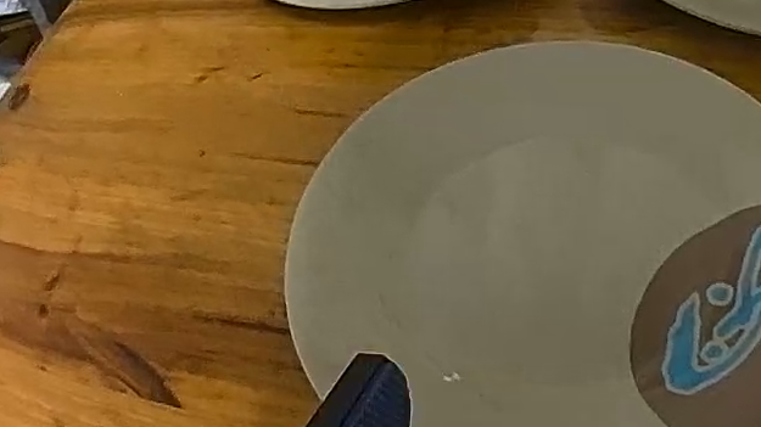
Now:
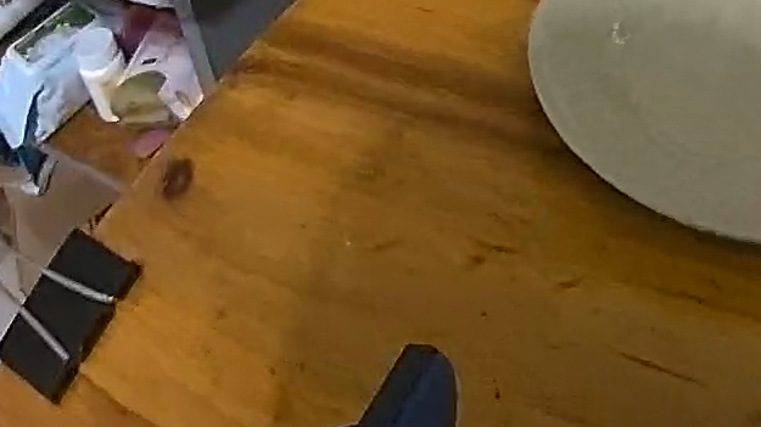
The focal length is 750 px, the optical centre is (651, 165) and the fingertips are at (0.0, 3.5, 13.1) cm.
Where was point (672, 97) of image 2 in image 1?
out of view
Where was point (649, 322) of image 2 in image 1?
[311, 86]
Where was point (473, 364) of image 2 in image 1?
[189, 139]
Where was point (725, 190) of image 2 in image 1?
out of view
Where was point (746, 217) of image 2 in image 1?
[382, 0]
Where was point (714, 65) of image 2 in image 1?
out of view
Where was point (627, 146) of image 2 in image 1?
out of view
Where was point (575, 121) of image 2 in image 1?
out of view
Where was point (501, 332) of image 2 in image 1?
[208, 115]
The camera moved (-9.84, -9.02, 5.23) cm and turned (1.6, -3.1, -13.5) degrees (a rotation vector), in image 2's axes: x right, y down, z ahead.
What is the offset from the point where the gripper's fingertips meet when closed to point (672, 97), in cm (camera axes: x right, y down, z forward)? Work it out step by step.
Same point in image 1: out of view, so can't triangulate
Estimated depth ≈ 24.7 cm
Right of the camera = (x - centre x) · depth / focal length = (672 - 651) · 24.7 / 750 = 0.7 cm
Down from the camera = (y - centre y) · depth / focal length = (97 - 165) · 24.7 / 750 = -2.2 cm
From the fingertips = (right, down, depth) - fingertips = (0.7, -2.2, 24.7) - (0.0, 3.5, 13.1) = (0.7, -5.7, 11.6) cm
Between the fingers? no
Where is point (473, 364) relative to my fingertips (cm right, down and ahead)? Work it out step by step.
Same point in image 1: (189, 139)
Lens distortion: too large to triangulate
Estimated depth ≈ 18.5 cm
Right of the camera ≈ -4.6 cm
Down from the camera ≈ 5.1 cm
From the fingertips = (right, down, depth) - fingertips = (-4.6, 5.1, 18.5) - (0.0, 3.5, 13.1) = (-4.6, 1.6, 5.4) cm
Between the fingers? no
